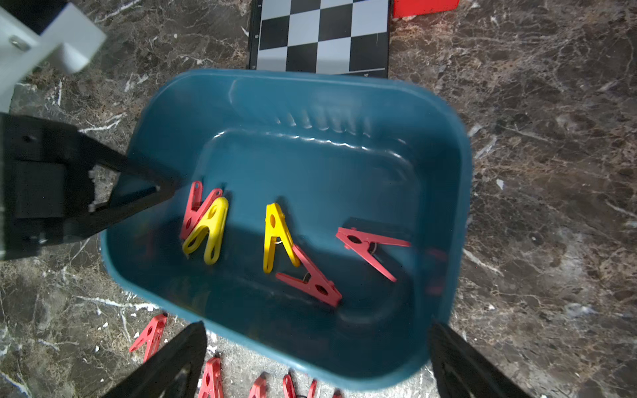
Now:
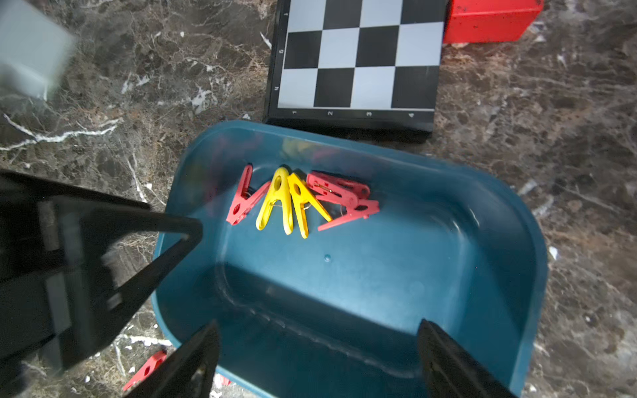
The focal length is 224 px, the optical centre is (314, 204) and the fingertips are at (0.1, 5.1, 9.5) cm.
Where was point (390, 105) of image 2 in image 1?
[349, 69]
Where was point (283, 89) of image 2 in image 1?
[259, 66]
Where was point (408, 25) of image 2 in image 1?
[359, 2]
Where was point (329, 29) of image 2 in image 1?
[296, 13]
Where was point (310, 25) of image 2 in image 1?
[280, 12]
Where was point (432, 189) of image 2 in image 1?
[375, 123]
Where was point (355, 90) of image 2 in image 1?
[319, 60]
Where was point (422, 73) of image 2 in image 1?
[373, 39]
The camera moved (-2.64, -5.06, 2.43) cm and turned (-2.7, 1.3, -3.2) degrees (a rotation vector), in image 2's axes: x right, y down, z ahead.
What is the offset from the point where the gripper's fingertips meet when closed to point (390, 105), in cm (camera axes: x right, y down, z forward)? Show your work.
Match in image 1: (349, 69)
Lens distortion: small, but non-square pixels can throw off triangulation
Depth ≈ 17.6 cm
Right of the camera ≈ 6.0 cm
Down from the camera ≈ -7.3 cm
Offset = (right, down, depth) − fingertips = (6.0, -7.3, 17.6) − (0.1, 5.1, 9.5) = (5.9, -12.4, 8.1) cm
Between the fingers? no
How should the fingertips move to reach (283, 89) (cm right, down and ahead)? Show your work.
Match in image 1: (259, 66)
Lens distortion: small, but non-square pixels can throw off triangulation
Depth ≈ 20.0 cm
Right of the camera ≈ -2.8 cm
Down from the camera ≈ -9.6 cm
Offset = (right, down, depth) − fingertips = (-2.8, -9.6, 20.0) − (0.1, 5.1, 9.5) = (-2.9, -14.7, 10.5) cm
Between the fingers? no
